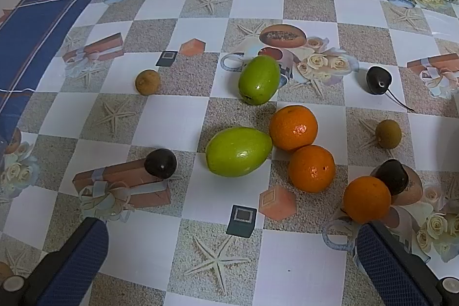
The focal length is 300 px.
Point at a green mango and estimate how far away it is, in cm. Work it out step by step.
Pixel: (239, 151)
Endpoints: (205, 152), (270, 152)
Size in pixels = 270 - 205 = 65 px
Actual size ~ 5.2 cm
Distance from the camera = focal length * actual size / size in pixels = 300 * 5.2 / 65 = 24.0 cm
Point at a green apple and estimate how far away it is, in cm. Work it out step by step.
Pixel: (258, 82)
Endpoints: (239, 80), (279, 80)
Size in pixels = 279 - 239 = 40 px
Actual size ~ 3.8 cm
Distance from the camera = focal length * actual size / size in pixels = 300 * 3.8 / 40 = 28.5 cm
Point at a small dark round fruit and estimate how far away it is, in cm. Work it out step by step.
Pixel: (160, 162)
Endpoints: (147, 156), (175, 170)
Size in pixels = sqrt((175 - 147)**2 + (170 - 156)**2) = 31 px
Actual size ~ 2.7 cm
Distance from the camera = focal length * actual size / size in pixels = 300 * 2.7 / 31 = 26.1 cm
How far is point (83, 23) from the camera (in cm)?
40.5
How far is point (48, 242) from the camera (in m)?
0.237
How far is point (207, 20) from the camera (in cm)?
36.3
